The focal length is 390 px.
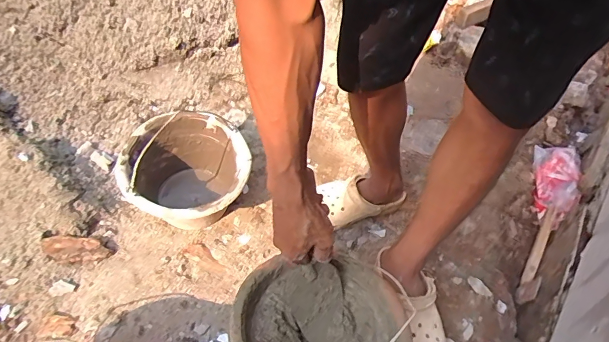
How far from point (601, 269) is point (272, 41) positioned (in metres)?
0.615

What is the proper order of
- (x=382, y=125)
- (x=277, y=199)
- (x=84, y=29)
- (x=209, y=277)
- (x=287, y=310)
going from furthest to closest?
(x=84, y=29) → (x=209, y=277) → (x=382, y=125) → (x=287, y=310) → (x=277, y=199)

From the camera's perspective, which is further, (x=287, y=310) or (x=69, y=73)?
(x=69, y=73)

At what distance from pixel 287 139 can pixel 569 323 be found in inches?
20.97

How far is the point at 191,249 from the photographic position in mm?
800

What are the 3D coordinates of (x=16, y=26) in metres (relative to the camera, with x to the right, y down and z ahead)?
(-0.643, -0.322, 0.870)

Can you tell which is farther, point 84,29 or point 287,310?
point 84,29

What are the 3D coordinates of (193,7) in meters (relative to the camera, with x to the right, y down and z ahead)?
(-0.282, -0.415, 0.989)

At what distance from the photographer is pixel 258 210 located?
0.873 meters

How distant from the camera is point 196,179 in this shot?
0.901m

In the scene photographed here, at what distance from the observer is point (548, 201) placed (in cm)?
97.2

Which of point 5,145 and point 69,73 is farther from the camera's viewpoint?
point 69,73

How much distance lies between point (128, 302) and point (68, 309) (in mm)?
112

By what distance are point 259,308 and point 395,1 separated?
0.471m

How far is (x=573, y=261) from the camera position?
73.8cm

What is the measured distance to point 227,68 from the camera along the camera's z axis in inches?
41.41

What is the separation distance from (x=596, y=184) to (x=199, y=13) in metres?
1.025

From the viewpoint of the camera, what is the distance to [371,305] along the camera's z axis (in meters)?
0.603

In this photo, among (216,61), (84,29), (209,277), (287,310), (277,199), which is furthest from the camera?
(216,61)

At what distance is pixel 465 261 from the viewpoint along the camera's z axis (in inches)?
32.52

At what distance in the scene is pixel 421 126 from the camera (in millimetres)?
1099

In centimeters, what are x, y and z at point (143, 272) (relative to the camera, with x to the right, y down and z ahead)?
(-31.6, 19.9, 76.6)

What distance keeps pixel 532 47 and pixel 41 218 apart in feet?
2.861
